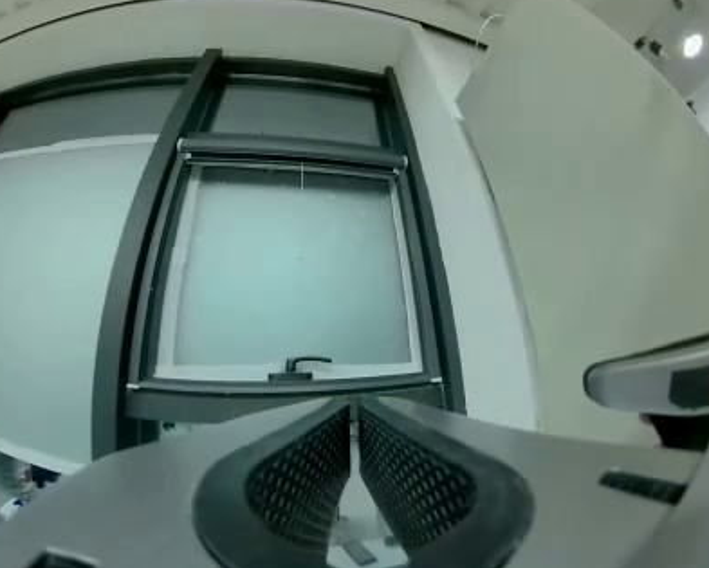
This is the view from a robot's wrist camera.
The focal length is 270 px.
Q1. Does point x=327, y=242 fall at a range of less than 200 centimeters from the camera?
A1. Yes.

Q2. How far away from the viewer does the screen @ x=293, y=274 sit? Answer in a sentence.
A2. The camera sees the screen @ x=293, y=274 at a depth of 82.3 centimeters.

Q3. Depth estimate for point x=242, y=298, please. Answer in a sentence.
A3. Point x=242, y=298 is at a depth of 76.4 centimeters.

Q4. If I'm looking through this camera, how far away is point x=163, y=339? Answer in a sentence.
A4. From the lens, point x=163, y=339 is about 65.9 centimeters away.

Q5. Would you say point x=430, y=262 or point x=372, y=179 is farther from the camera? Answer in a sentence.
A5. As for point x=430, y=262 and point x=372, y=179, the farther away is point x=372, y=179.

